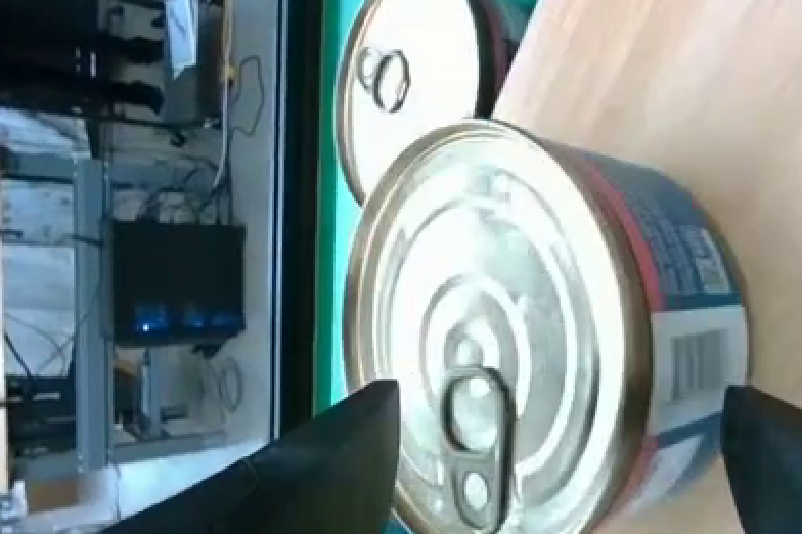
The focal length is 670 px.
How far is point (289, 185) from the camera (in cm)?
35.3
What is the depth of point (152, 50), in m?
3.09
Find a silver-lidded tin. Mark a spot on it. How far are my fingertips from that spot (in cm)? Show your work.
Where the fingertips would meet: pixel (563, 420), depth ≈ 11.0 cm
Silver-lidded tin: pixel (547, 309), depth ≈ 10.6 cm
Forward = object depth − fingertip depth = 10.6 − 11.0 = -0.4 cm
Right of the fingertips ≈ -0.3 cm
Down from the fingertips ≈ -1.8 cm
Straight-line distance = √(forward² + right² + down²) = √((-0.4)² + (-0.3)² + (-1.8)²) = 1.9 cm
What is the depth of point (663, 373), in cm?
10.4
